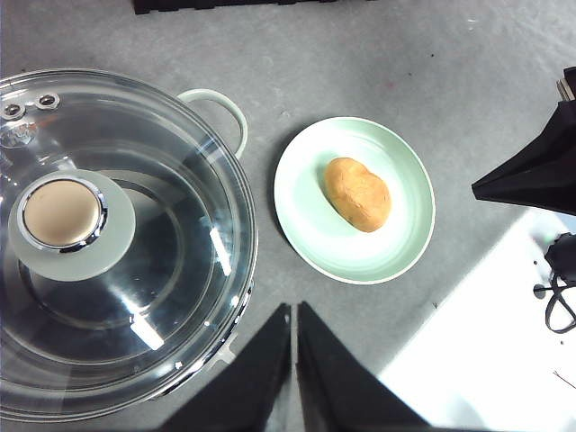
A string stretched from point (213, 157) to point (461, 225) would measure thirty-six centimetres.
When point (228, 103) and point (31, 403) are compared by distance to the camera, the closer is point (31, 403).
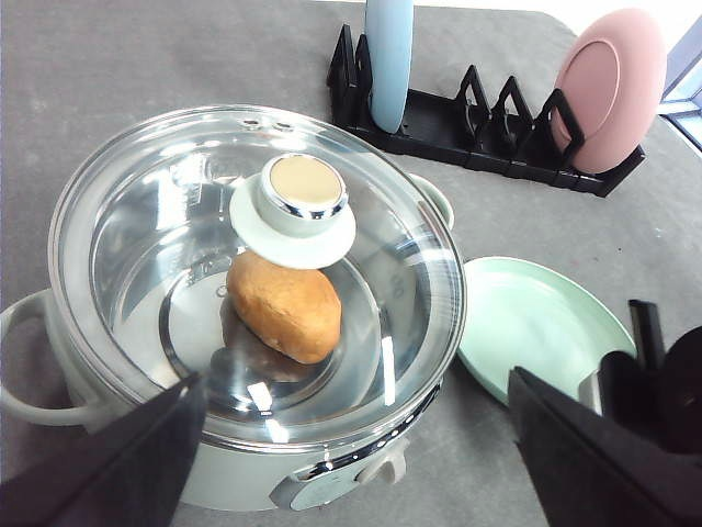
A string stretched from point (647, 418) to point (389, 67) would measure thirty-eight centimetres.
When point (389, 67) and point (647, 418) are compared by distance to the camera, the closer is point (647, 418).
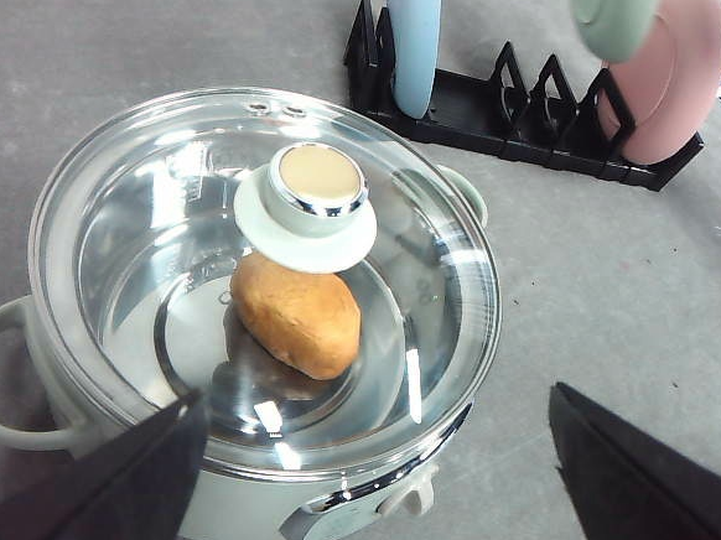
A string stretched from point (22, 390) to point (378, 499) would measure twenty-three centimetres.
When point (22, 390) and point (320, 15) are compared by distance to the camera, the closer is point (22, 390).
